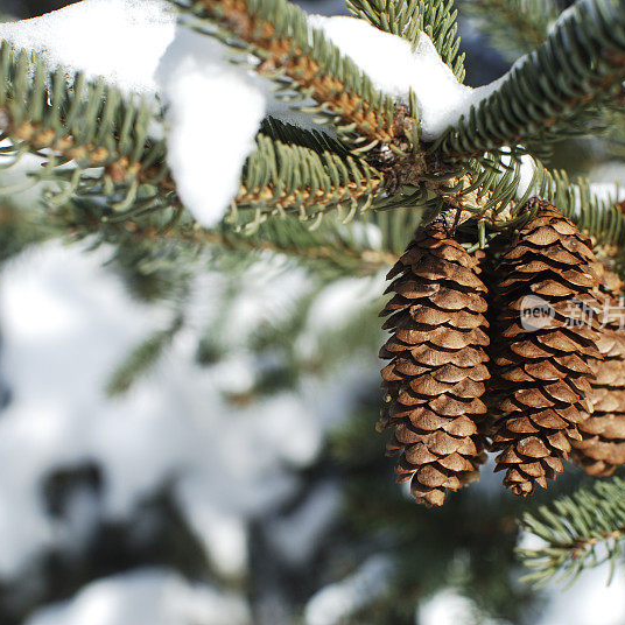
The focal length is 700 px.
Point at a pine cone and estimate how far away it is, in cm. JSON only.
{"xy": [542, 349], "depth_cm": 13.8}
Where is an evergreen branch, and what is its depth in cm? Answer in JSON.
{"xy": [110, 135], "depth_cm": 11.1}
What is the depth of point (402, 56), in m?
0.138
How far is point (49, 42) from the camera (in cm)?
13.1
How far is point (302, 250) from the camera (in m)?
0.196
